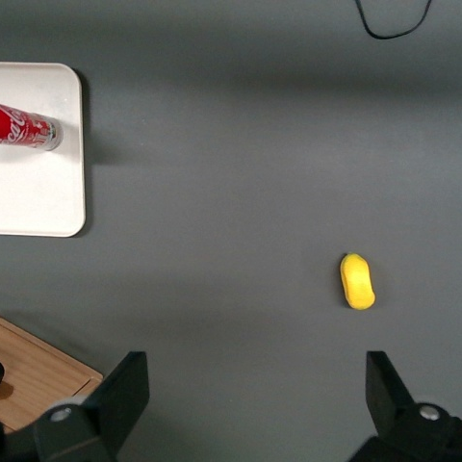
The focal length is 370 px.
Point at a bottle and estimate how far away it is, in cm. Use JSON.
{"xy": [9, 125], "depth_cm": 47.6}
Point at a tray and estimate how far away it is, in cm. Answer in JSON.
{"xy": [32, 192], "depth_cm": 59.6}
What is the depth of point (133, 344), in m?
0.624
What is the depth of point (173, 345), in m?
0.621
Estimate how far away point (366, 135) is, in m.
0.565
